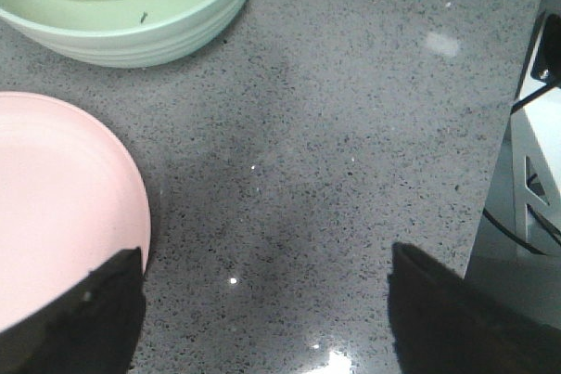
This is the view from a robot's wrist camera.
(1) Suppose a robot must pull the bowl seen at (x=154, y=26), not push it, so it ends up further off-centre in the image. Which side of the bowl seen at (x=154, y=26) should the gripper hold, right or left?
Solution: Left.
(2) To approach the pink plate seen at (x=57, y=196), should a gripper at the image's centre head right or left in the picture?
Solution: Left.
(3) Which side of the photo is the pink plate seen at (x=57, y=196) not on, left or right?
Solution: Right.
